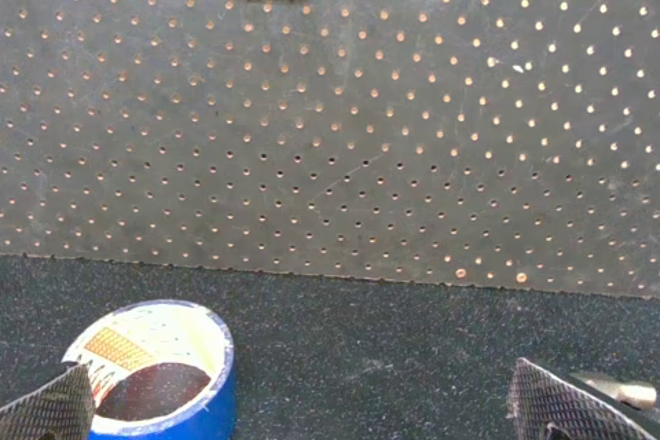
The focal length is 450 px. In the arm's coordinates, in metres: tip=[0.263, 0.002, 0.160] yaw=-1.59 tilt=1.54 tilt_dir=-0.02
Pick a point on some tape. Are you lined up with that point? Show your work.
Tape: pixel (161, 377)
Going straight down, the gripper lands: below the image
Offset right in the image ~ -0.082 m
Offset up in the image ~ 0.126 m
Image right, in the arm's axes = (cos(yaw), sin(yaw)) = (cos(-1.59), sin(-1.59)) = (-0.019, -1.000)
Image up, in the arm's axes = (-sin(yaw), cos(yaw)) = (1.000, -0.019)
Move = offset right * image right + offset up * image up = -0.082 * (-0.019, -1.000) + 0.126 * (1.000, -0.019) = (0.128, 0.080) m
Target = tip + move = (0.263, 0.002) + (0.128, 0.080) = (0.391, 0.082) m
Distance to move = sqrt(0.128**2 + 0.080**2) = 0.151 m
Lined up (within 0.02 m)? 0.151 >= 0.02, so no
